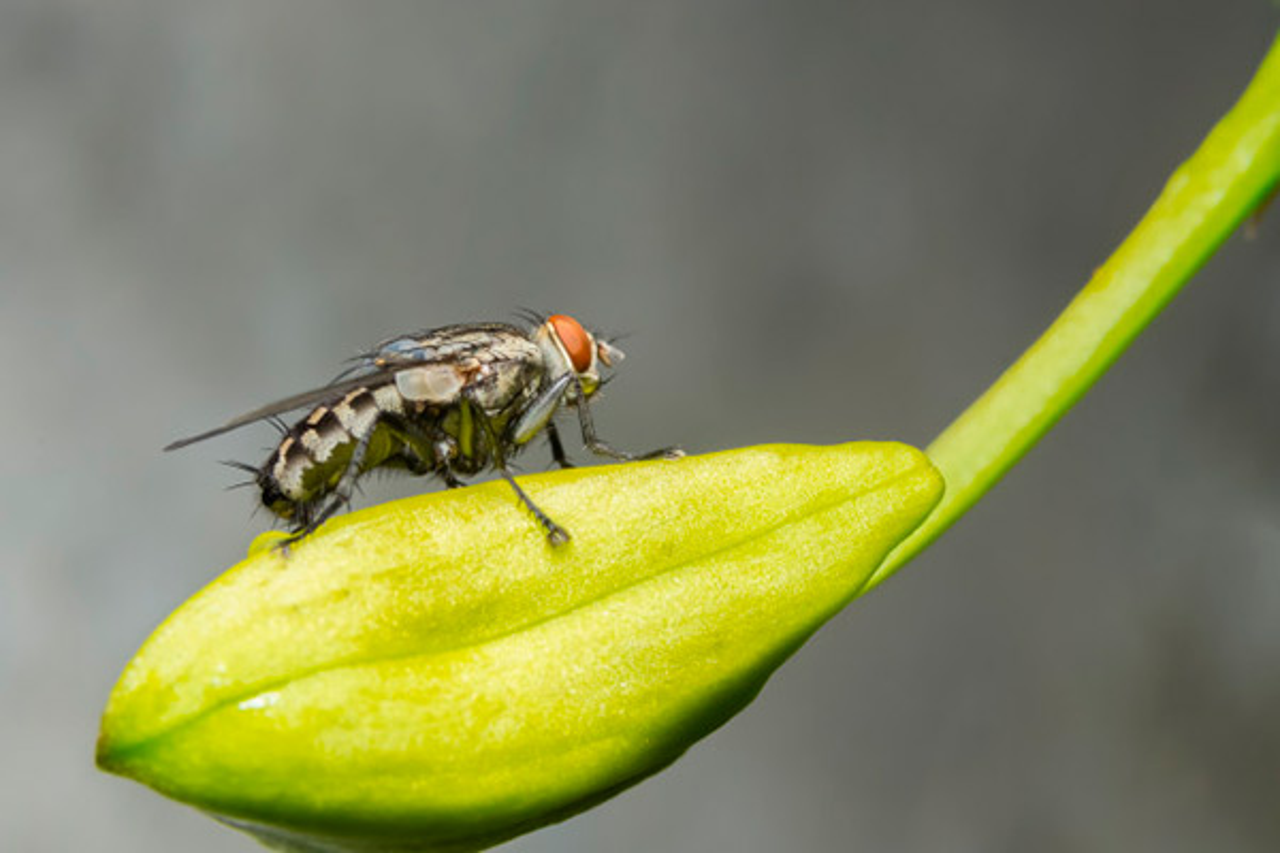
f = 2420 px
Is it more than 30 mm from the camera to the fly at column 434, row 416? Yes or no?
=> yes
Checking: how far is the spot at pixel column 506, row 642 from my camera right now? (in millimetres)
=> 57
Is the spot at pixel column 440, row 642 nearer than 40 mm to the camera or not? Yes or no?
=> no
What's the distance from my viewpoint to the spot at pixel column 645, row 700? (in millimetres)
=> 58
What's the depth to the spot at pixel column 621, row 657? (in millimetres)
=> 58
